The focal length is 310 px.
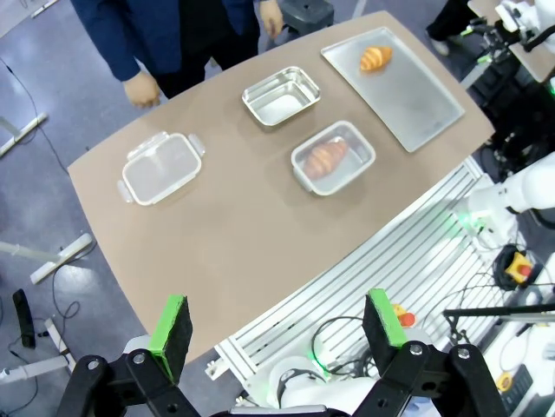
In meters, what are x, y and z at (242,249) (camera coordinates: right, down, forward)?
(-0.079, 0.083, 0.710)

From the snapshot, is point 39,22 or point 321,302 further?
point 39,22

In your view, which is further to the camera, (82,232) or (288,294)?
(82,232)

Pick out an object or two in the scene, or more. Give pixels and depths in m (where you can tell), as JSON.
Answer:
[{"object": "clear plastic lid", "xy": [162, 168]}, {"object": "lidded container", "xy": [331, 158], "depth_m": 0.742}, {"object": "bread", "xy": [375, 58], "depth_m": 0.834}]

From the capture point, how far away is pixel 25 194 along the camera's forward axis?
1530mm

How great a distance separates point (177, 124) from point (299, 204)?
1.240ft

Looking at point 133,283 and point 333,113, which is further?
point 333,113

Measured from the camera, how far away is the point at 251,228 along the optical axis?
72.3cm

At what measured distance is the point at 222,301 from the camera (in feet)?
2.23

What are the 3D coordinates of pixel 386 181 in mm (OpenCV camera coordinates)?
(283, -83, 782)

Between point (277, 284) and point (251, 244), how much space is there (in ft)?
0.35

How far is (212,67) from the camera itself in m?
1.87

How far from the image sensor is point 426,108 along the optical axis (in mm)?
855

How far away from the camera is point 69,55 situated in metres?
1.80

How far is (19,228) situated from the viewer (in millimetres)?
1478

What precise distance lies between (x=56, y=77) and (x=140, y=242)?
1966 millimetres

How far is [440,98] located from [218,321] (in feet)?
3.00

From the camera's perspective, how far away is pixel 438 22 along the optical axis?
1.88m
